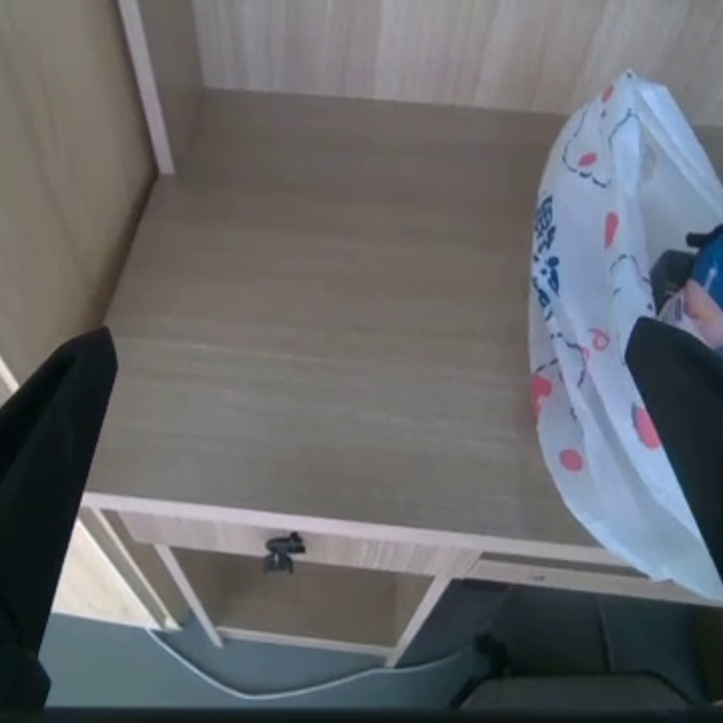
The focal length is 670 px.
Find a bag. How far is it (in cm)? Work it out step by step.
Pixel: (631, 189)
Opposite edges: (620, 558), (646, 82)
Apparent size = sqrt((646 - 620)^2 + (558 - 82)^2) = 477 px
Real size ≈ 30.6 cm
Depth = focal length * real size / apparent size = 670 * 30.6 / 477 = 43.0 cm
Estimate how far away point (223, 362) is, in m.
0.50
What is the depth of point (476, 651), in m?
1.03
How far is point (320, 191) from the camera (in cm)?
60.6
